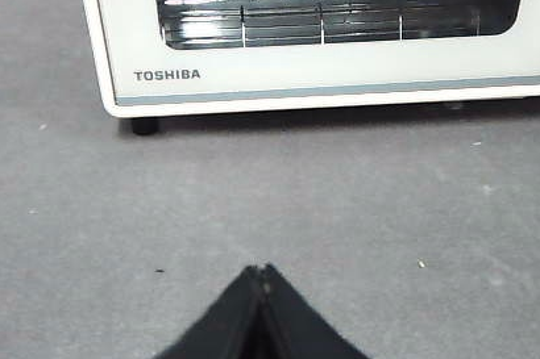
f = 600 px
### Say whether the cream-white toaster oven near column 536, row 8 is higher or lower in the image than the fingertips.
Higher.

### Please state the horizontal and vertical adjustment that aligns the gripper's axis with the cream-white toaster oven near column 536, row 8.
Right by 0.168 m, then up by 0.032 m.

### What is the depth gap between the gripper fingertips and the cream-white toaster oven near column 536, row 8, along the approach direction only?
0.271 m.

